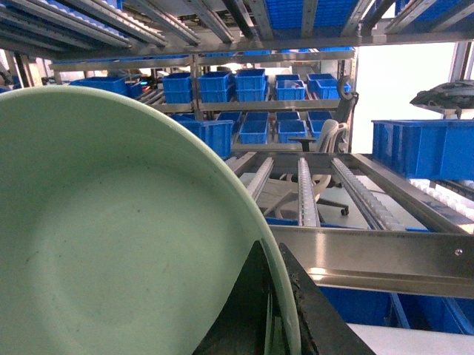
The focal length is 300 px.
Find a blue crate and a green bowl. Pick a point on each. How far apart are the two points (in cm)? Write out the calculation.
Blue crate: at (433, 149), depth ≈ 88.3 cm
Green bowl: at (130, 228), depth ≈ 11.9 cm
Offset in the image plane ≈ 63.0 cm
Depth offset = 88.3 − 11.9 = 76.4 cm
Total distance = √(offset in the image plane² + depth offset²) = √(63.0² + 76.4²) = 99.0 cm
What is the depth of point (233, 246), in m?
0.097
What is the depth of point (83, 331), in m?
0.121
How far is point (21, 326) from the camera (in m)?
0.118
